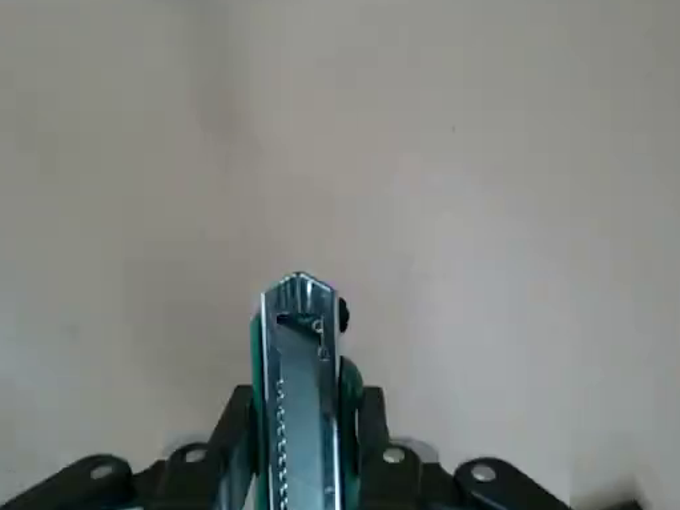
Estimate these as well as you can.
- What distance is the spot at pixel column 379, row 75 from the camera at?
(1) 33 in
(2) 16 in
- (2) 16 in
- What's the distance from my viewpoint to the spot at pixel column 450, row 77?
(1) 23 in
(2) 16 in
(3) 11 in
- (2) 16 in
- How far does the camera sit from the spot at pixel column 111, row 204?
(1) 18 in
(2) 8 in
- (1) 18 in
